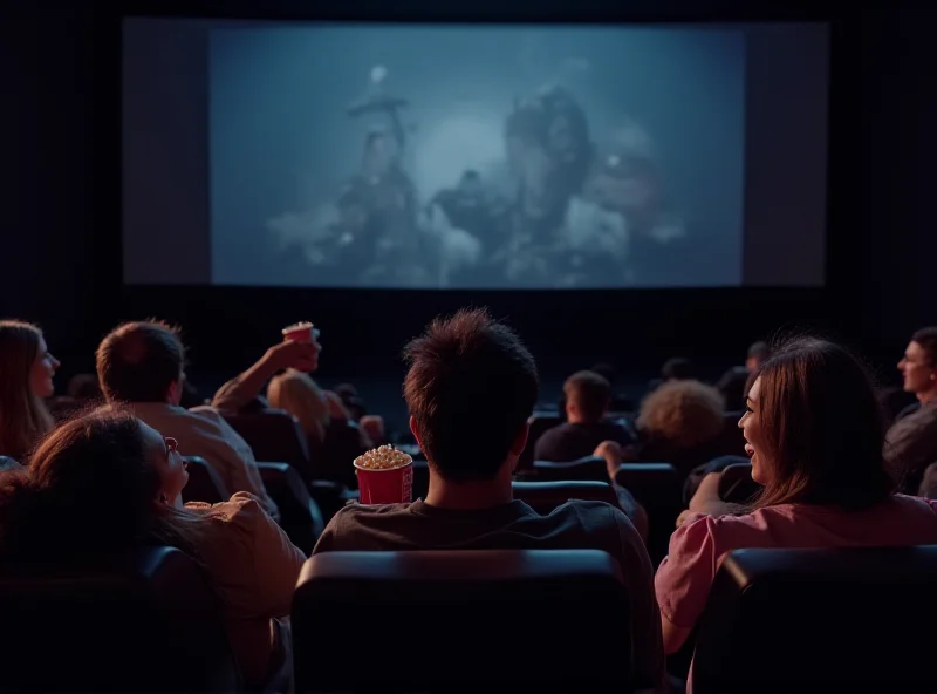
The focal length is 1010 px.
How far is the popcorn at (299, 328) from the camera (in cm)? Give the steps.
Opposite edges: (281, 333), (313, 324)
Actual size ≈ 9.8 cm
Size in pixels = sqrt((313 - 281)^2 + (333 - 324)^2) = 33 px
Depth = focal length * actual size / size in pixels = 1010 * 9.8 / 33 = 299.9 cm
